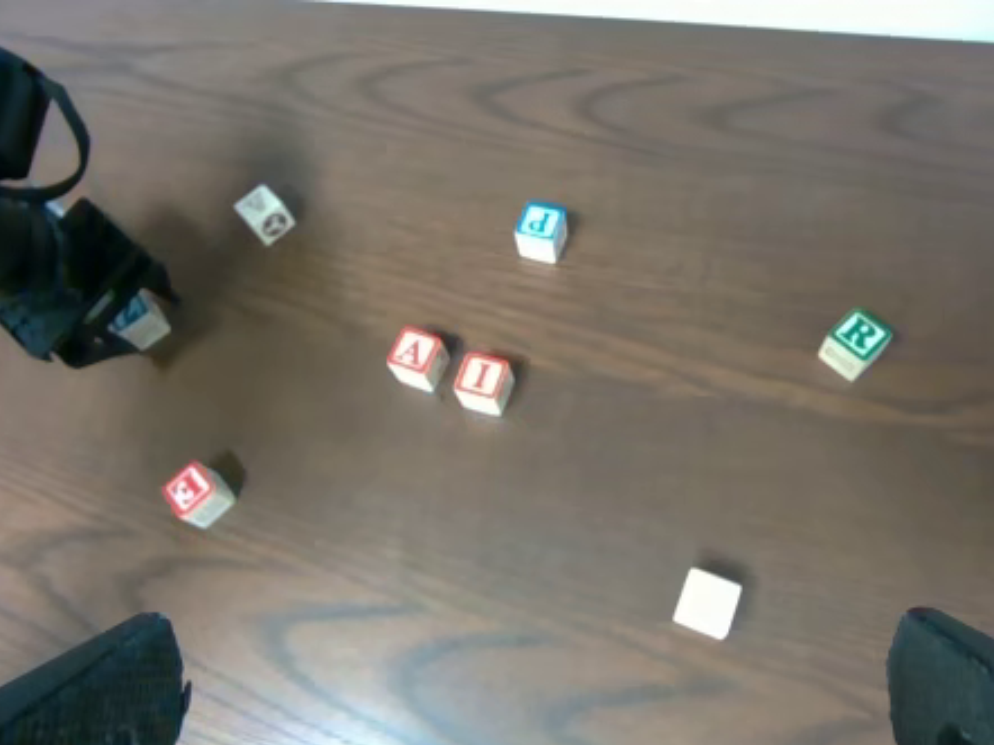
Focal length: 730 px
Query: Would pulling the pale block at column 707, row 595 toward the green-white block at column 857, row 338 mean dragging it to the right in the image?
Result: yes
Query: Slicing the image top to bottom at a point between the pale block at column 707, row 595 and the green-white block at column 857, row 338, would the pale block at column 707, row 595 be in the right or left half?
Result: left
